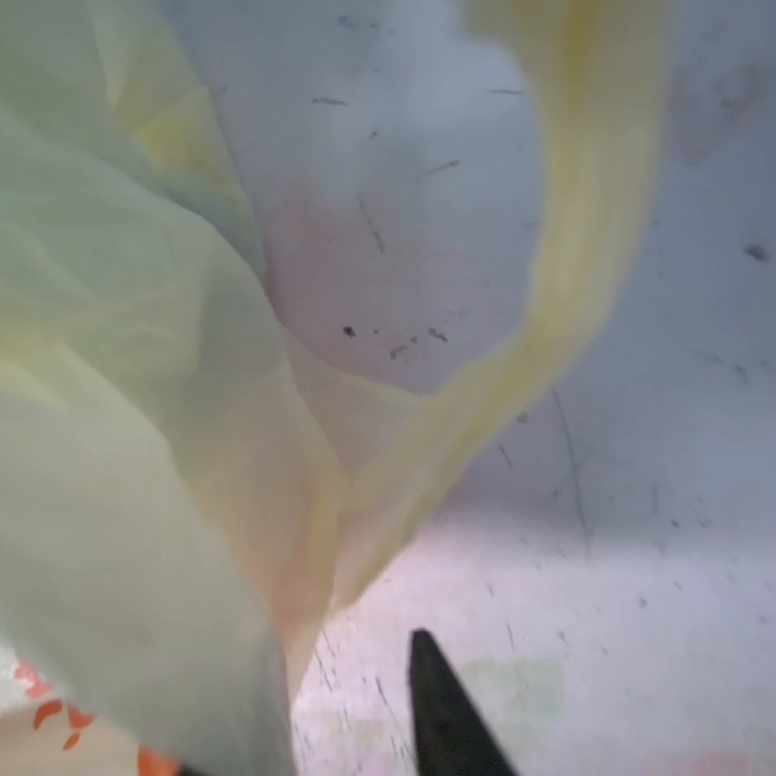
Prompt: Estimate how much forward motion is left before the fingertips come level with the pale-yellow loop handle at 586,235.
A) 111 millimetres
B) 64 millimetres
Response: B) 64 millimetres

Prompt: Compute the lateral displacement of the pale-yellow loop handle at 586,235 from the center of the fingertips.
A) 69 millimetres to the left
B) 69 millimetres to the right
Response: B) 69 millimetres to the right

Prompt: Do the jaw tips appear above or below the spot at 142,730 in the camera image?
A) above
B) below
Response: A) above

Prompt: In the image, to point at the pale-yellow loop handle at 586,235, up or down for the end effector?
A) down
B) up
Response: B) up

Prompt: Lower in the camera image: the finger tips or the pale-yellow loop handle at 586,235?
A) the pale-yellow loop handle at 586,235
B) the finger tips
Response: B) the finger tips

